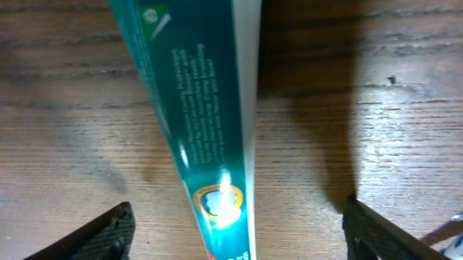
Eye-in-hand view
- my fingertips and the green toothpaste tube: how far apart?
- About 7.1 centimetres.
